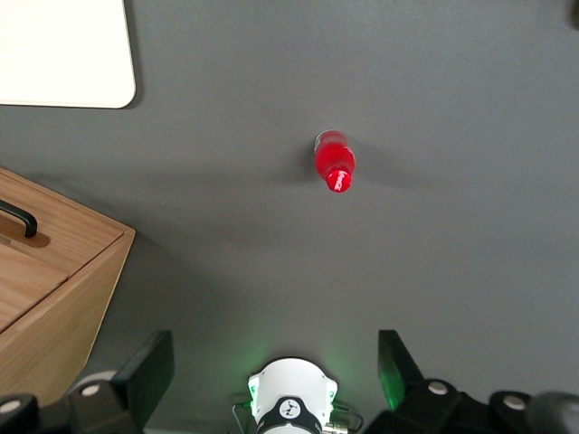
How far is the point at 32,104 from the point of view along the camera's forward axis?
1.785ft

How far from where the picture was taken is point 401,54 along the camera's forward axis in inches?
19.63

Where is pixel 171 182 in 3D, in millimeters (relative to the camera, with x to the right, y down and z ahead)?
(-207, -60, 590)

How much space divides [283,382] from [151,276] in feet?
1.078

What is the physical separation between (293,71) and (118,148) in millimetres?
312

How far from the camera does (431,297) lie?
2.167 ft

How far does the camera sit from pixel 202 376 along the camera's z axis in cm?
76.4

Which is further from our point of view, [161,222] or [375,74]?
[161,222]

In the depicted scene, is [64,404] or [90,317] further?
[90,317]

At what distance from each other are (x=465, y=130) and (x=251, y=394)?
2.116 ft

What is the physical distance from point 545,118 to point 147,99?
24.02 inches

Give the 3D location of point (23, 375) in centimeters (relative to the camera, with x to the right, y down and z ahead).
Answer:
(-34.0, 20.0, 43.6)

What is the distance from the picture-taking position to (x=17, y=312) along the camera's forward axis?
390mm

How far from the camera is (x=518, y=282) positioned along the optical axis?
64.1cm

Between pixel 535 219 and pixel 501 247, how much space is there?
7.0cm

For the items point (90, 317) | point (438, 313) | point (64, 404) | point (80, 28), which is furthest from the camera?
point (438, 313)

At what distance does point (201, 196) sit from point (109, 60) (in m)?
0.245

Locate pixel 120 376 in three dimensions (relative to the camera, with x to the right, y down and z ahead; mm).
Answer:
(-54, 50, 109)

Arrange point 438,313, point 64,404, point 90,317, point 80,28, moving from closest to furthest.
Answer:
1. point 64,404
2. point 80,28
3. point 90,317
4. point 438,313

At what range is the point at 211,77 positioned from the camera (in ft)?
1.710

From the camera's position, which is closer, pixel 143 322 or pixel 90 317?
pixel 90 317

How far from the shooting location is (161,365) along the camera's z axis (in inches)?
5.18

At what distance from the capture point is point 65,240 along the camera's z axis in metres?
0.522
